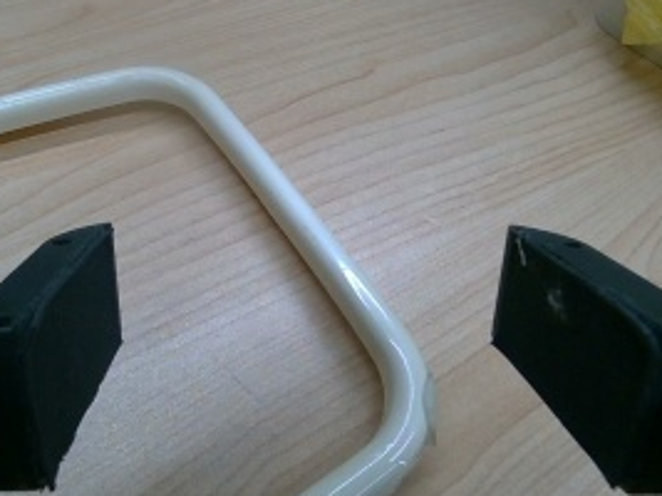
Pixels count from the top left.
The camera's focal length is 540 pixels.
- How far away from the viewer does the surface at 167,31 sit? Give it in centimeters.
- Depth: 22.6 centimeters.
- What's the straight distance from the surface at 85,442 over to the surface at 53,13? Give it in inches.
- That's roughly 7.5 inches.
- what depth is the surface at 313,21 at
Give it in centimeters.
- Close to 25.2 centimeters.
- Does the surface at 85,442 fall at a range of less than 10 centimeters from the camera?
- no
